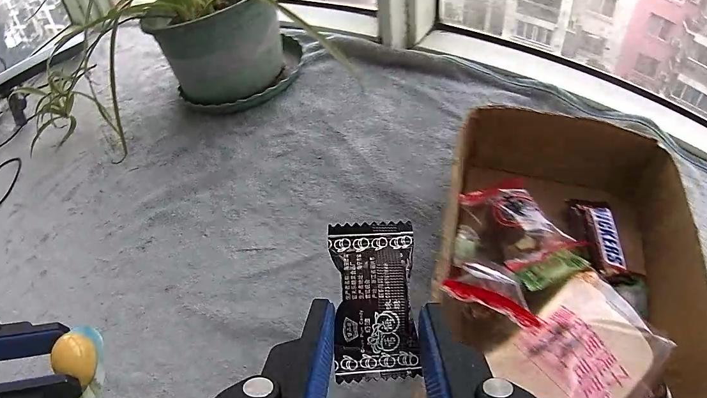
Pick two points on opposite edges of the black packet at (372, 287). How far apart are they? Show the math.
Physical span: about 5.1 cm
Edge pixels: (369, 222), (378, 377)
Span in pixels = sqrt((378 - 369)^2 + (377 - 222)^2) = 155 px
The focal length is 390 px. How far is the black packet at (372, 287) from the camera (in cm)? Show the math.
Depth = focal length * physical span / span in pixels = 390 * 5.1 / 155 = 12.8 cm
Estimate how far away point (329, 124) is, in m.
0.363
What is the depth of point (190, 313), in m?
0.257
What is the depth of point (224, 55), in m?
0.336
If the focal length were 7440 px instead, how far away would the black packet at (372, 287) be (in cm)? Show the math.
Depth = focal length * physical span / span in pixels = 7440 * 5.1 / 155 = 244.8 cm
